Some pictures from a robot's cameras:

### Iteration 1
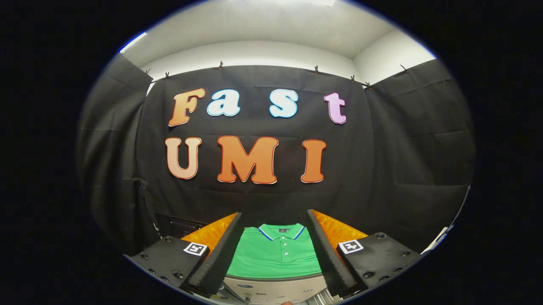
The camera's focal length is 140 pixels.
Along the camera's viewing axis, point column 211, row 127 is 28.3in out.
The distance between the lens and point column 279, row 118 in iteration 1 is 31.1in.

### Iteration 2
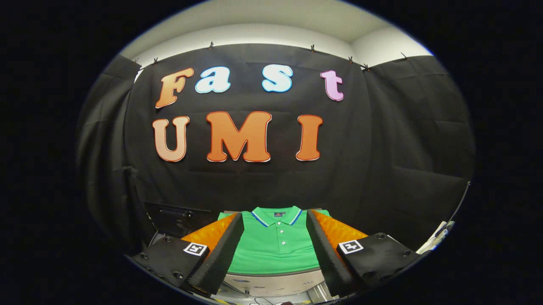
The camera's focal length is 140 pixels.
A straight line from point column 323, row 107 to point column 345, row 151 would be 14.2in long.
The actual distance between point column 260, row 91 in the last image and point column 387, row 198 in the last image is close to 50.6in.
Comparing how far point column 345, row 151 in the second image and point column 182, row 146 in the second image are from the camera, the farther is point column 345, row 151 in the second image.

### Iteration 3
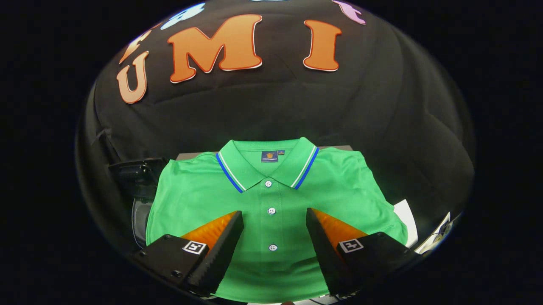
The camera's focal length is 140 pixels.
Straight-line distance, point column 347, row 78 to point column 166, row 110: 27.4in.
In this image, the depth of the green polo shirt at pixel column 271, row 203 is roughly 6.0in.
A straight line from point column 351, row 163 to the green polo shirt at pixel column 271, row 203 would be 5.6in long.

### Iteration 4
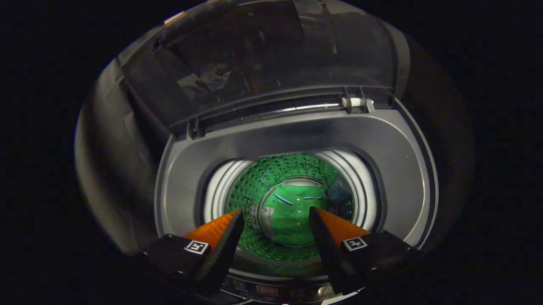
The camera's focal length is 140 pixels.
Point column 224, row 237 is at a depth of 3.5in.
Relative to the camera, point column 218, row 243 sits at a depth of 3.1in.
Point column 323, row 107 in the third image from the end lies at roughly 30.3in from the camera.
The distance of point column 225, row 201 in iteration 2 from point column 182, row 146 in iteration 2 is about 16.2in.

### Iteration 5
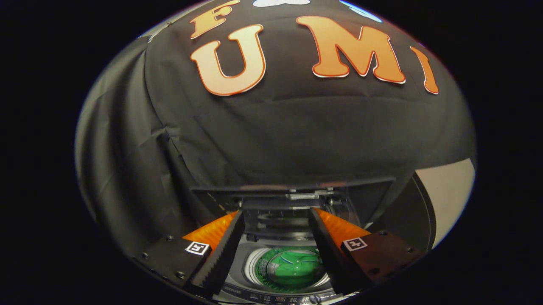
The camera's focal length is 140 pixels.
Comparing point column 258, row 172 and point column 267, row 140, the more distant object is point column 258, row 172.
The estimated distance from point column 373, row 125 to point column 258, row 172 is 21.7in.
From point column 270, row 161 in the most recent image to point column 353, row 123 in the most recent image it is 14.9in.

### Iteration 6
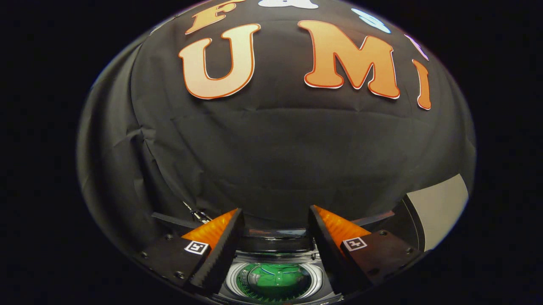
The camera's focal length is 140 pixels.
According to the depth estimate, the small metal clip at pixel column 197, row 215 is 25.5in from the camera.
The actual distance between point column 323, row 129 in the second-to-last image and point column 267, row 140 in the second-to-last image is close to 8.4in.
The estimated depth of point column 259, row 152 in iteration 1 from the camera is 28.9in.
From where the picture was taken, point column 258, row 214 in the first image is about 28.1in away.
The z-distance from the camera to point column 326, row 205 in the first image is 30.1in.
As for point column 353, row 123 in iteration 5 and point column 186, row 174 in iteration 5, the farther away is point column 186, row 174 in iteration 5.
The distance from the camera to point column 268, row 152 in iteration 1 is 29.2in.
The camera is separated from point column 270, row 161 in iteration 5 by 23.2in.
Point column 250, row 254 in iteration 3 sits 3.9in from the camera.
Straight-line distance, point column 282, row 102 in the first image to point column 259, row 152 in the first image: 15.7in.
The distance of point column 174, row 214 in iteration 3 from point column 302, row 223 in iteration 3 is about 6.6in.
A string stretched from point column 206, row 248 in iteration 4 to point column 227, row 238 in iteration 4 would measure 1.1in.
